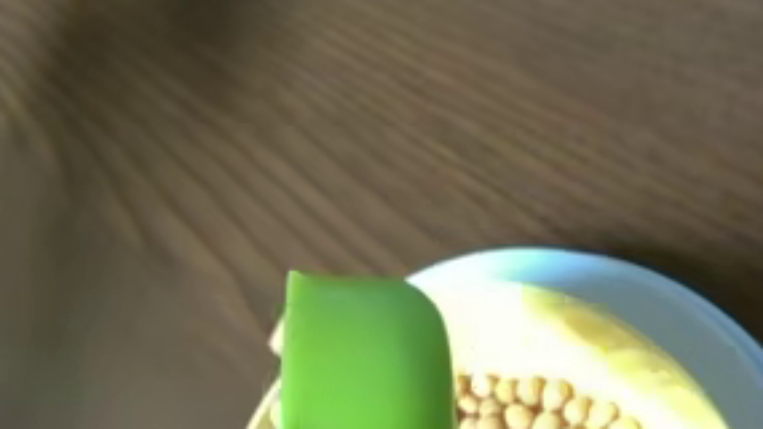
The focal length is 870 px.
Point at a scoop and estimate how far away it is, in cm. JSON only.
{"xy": [368, 374], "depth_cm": 11.4}
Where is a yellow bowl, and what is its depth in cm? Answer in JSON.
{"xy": [523, 333], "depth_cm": 19.4}
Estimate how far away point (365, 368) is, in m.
0.115
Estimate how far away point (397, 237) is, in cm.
31.3
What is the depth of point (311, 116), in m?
0.354
